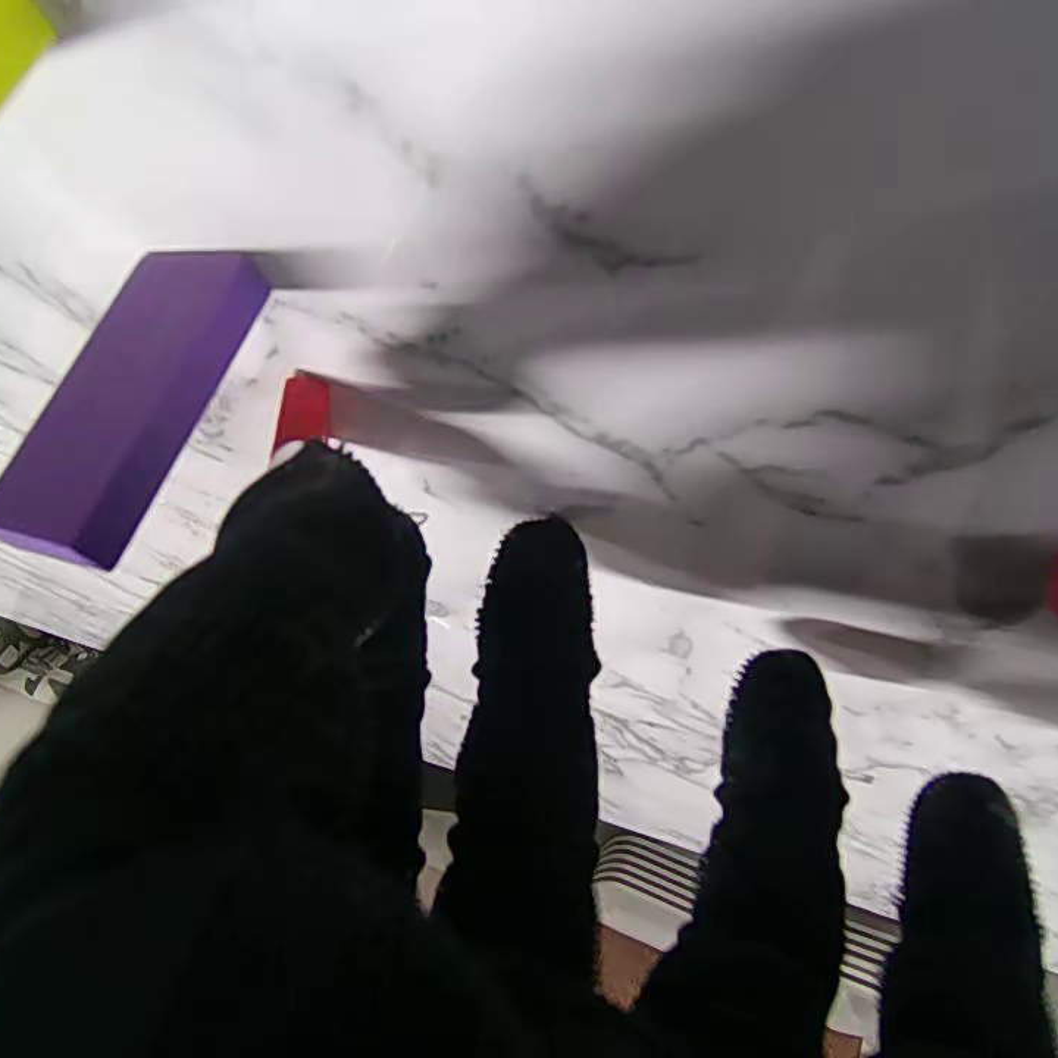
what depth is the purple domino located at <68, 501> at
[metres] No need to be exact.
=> 0.09 m
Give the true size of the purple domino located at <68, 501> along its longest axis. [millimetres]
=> 43 mm
